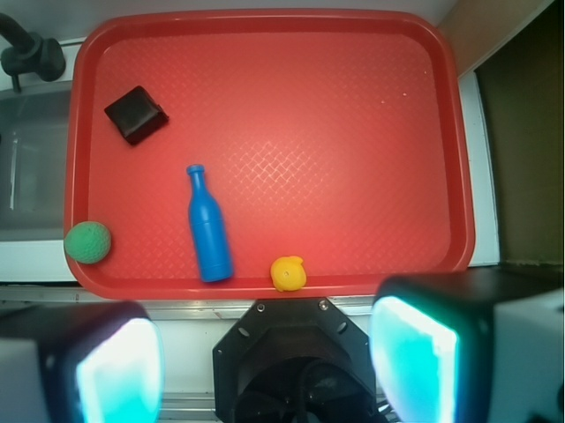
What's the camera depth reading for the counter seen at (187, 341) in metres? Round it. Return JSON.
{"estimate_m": 0.29}
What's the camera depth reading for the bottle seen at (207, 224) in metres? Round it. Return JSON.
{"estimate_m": 0.27}
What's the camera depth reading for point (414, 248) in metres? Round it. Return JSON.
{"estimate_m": 0.29}
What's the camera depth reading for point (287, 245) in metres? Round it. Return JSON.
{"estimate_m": 0.29}
